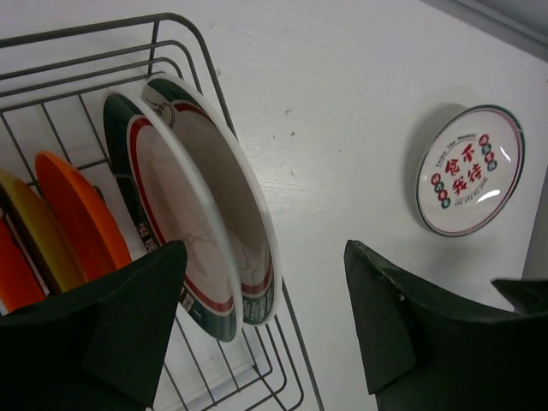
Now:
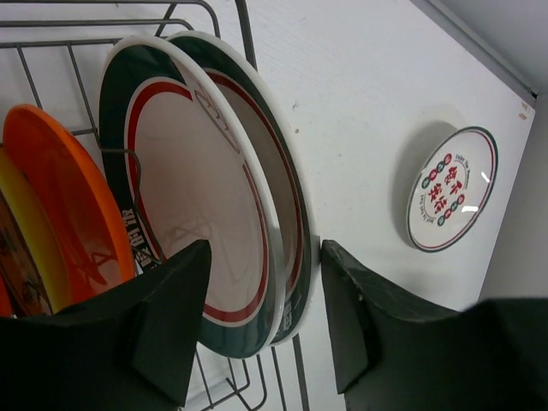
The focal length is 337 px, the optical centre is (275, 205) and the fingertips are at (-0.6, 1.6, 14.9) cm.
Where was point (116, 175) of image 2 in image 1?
[128, 196]
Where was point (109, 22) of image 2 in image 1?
[108, 70]
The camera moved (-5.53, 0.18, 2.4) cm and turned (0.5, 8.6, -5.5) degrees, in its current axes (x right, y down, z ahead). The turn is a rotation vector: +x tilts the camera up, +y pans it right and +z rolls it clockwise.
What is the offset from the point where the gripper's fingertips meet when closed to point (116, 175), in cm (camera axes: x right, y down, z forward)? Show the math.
In image 1: (128, 196)
Lens distortion: small
With the camera's turn undone = (128, 196) rotated by (-0.5, -8.6, 5.5) degrees = (65, 181)
Parallax in x = 65 − 116 = -51 px
Pixels from centre = 65 − 275 = -210 px
Depth = (focal length × move right − pixels from centre × move ahead) / parallax = (337 × (-5.53) − (-210) × 2.4) / (-51) = (-1863.61 − (-504)) / (-51) = -1359.61 / (-51) = 26.7 cm
Right of the camera ≈ -12.8 cm
Down from the camera ≈ -2.3 cm
From the fingertips = (right, down, depth) − fingertips = (-12.8, -2.3, 26.7) − (-0.6, 1.6, 14.9) = (-12.2, -3.9, 11.8) cm
If I closed now, would that point be between the fingertips? no
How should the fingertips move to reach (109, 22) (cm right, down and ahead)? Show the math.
In image 1: (108, 70)
Lens distortion: small
With the camera's turn undone = (108, 70) rotated by (-0.5, -8.6, 5.5) degrees = (56, 42)
Parallax in x = 56 − 109 = -53 px
Pixels from centre = 56 − 275 = -219 px
Depth = (focal length × move right − pixels from centre × move ahead) / parallax = (337 × (-5.53) − (-219) × 2.4) / (-53) = (-1863.61 − (-525.6)) / (-53) = -1338.01 / (-53) = 25.2 cm
Right of the camera ≈ -12.5 cm
Down from the camera ≈ -13.8 cm
From the fingertips = (right, down, depth) − fingertips = (-12.5, -13.8, 25.2) − (-0.6, 1.6, 14.9) = (-11.9, -15.4, 10.3) cm
If I closed now, would that point be between the fingertips? no
